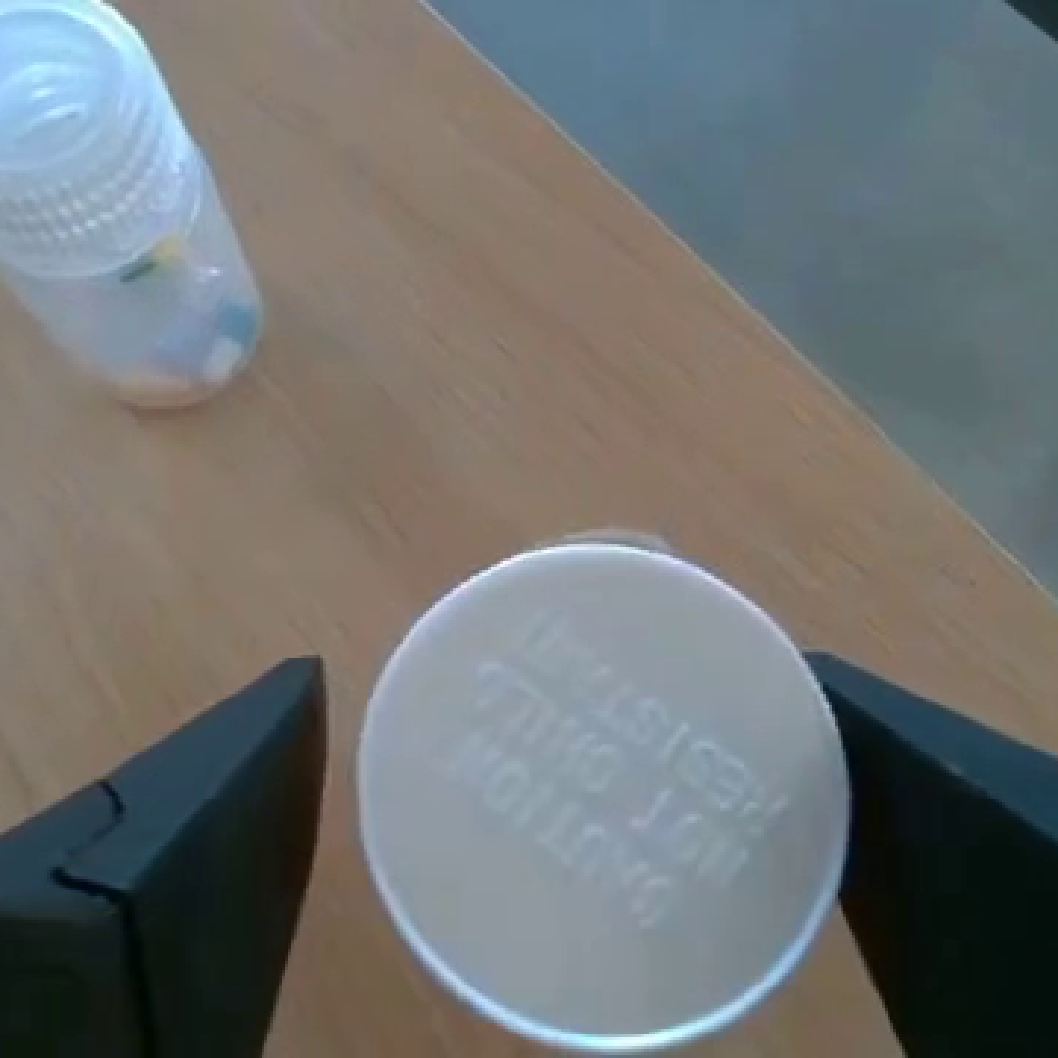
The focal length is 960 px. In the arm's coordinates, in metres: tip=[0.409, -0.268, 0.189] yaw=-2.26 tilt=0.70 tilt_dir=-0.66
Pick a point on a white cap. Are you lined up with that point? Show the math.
White cap: pixel (601, 765)
Where the gripper would land if lowered vertically: (572, 693)
Error right in the picture: about 0.000 m
Error up in the picture: about -0.010 m
Picture right, in the arm's axes = (cos(yaw), sin(yaw)) = (cos(-2.26), sin(-2.26)) = (-0.636, -0.772)
Picture up, in the arm's axes = (-sin(yaw), cos(yaw)) = (0.772, -0.636)
Move = error right * picture right + error up * picture up = 0.000 * (-0.636, -0.772) + (-0.010) * (0.772, -0.636) = (-0.008, 0.006) m
New position = tip + move = (0.409, -0.268) + (-0.008, 0.006) = (0.401, -0.262) m
Distance to move = sqrt((-0.008)^2 + 0.006^2) = 0.010 m
Lined up (within 0.02 m)? 0.010 < 0.02, so yes
